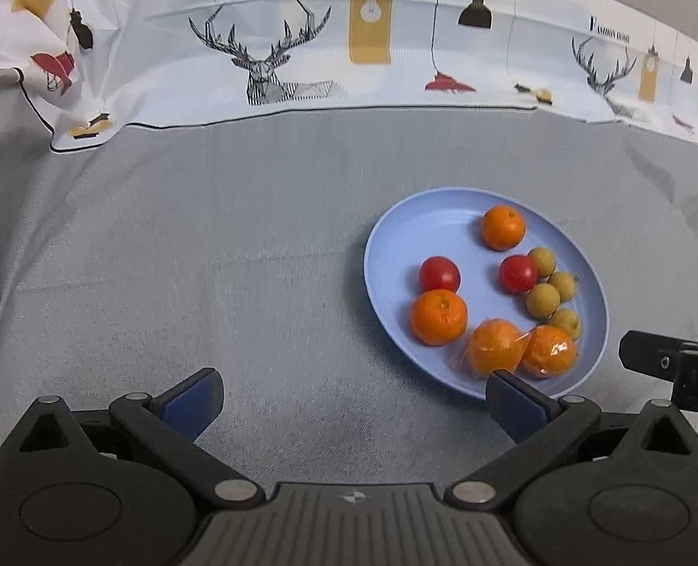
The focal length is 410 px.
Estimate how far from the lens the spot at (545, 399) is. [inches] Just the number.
3.7
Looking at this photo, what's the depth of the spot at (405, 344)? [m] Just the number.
0.271
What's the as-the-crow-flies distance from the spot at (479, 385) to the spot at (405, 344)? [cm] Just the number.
5.8
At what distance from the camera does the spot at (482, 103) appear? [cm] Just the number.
50.4
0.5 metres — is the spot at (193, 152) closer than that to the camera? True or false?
True.
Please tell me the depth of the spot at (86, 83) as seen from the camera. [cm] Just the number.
42.8
